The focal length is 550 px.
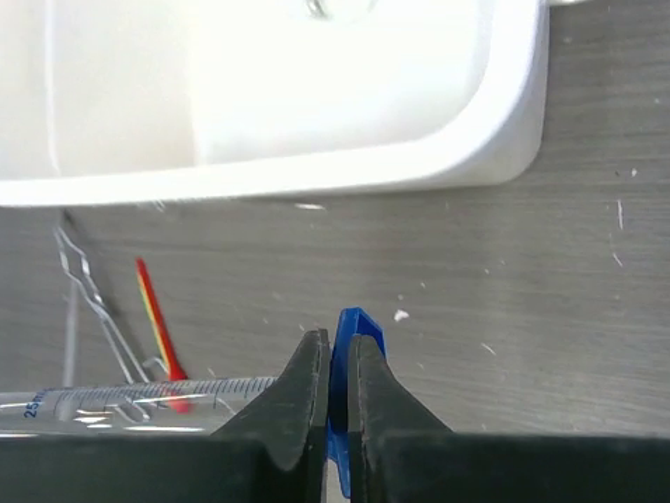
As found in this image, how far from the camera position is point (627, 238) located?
0.32 meters

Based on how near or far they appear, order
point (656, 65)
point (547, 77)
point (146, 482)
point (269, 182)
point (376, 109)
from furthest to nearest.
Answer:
point (376, 109) > point (547, 77) > point (656, 65) > point (269, 182) > point (146, 482)

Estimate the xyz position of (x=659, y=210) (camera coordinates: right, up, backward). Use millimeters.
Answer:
(186, 23, -310)

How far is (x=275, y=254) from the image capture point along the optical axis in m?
0.44

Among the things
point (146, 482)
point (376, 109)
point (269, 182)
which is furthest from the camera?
point (376, 109)

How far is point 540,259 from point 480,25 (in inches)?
6.18

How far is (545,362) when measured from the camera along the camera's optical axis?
337mm

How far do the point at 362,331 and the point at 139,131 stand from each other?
1.116 ft

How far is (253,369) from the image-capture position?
447 millimetres

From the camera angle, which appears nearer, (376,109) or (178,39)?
(376,109)

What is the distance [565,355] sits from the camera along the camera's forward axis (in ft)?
1.09

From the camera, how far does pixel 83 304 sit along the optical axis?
21.63 inches

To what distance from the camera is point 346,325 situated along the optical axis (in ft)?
0.50

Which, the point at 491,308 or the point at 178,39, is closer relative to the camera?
the point at 491,308

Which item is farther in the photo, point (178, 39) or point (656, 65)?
point (178, 39)

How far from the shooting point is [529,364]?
1.122ft

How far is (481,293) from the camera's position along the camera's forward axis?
359 mm

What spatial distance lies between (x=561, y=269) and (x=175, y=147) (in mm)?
315

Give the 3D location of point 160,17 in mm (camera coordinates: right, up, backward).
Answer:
(-139, 186, -450)

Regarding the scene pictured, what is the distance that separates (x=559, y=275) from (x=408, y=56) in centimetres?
18.0

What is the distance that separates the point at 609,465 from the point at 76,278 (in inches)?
23.17

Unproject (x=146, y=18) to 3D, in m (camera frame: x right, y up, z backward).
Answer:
(-0.147, 0.181, -0.441)

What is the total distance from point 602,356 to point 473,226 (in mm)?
113
